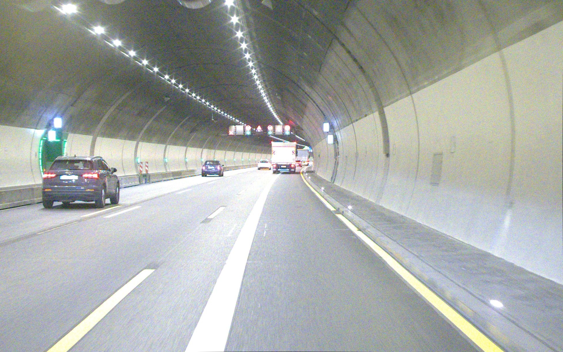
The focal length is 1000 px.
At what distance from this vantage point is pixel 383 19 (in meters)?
23.4

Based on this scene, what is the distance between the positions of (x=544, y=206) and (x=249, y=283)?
3.97 metres

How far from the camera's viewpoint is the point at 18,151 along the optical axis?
49929 millimetres

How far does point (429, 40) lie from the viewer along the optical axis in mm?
20358

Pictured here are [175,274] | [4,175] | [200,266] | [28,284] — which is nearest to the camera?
[28,284]

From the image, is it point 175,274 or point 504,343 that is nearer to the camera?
point 504,343

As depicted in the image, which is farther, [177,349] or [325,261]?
[325,261]

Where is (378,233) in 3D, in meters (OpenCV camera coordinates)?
(2.00, 1.22, 20.22)

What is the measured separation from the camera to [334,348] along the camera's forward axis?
27.6 feet

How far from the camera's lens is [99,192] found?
2863cm

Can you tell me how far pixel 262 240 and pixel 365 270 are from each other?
5.33m

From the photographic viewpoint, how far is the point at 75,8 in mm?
39373

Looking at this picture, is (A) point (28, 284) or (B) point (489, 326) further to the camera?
(A) point (28, 284)

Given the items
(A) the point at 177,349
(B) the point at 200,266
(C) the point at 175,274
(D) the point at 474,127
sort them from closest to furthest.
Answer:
1. (A) the point at 177,349
2. (C) the point at 175,274
3. (B) the point at 200,266
4. (D) the point at 474,127

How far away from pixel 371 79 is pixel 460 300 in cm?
2250

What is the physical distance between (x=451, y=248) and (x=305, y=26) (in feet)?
70.3

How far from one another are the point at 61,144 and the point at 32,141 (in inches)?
366

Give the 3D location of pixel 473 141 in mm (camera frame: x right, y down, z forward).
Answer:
(3588, -575, 18572)

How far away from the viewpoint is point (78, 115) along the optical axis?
60.1 meters

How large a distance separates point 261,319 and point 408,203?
16783mm

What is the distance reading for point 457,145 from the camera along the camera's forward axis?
2025 cm

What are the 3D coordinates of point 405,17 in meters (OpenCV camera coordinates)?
(2.62, -3.22, 20.99)

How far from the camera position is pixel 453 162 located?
20.7 meters
